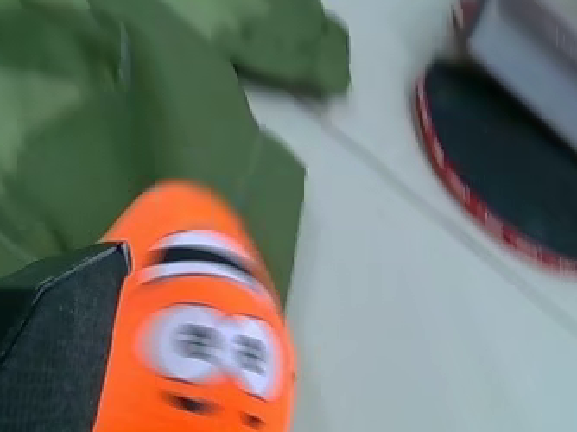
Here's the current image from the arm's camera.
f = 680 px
<question>What's the range from the camera to point (168, 19)? In centimeters, please. Roughly is fine.</question>
<answer>29 centimeters</answer>
<question>Please give distance of point (339, 37) from point (526, 232). In centimeters, please. Roughly is fine.</question>
<answer>15 centimeters</answer>
<question>Farther one, point (339, 37) or point (133, 349)?</question>
<answer>point (339, 37)</answer>
<question>What is the depth value of point (253, 406)? In centimeters, please. Roughly is fine.</question>
<answer>16 centimeters</answer>
<question>Is point (510, 42) at less than 70 centimeters from the camera?</question>
<answer>yes</answer>
<question>In this picture, how far from the camera is point (526, 232)? In centimeters, please. Roughly is fine.</question>
<answer>36 centimeters</answer>
<question>What depth would a depth sensor at the camera report for point (456, 232)? In centimeters, please. Roughly is fine.</question>
<answer>36 centimeters</answer>
<question>For the log: distance between point (456, 232) and point (168, 19)? In centimeters, please. Roughly is fine.</question>
<answer>18 centimeters</answer>
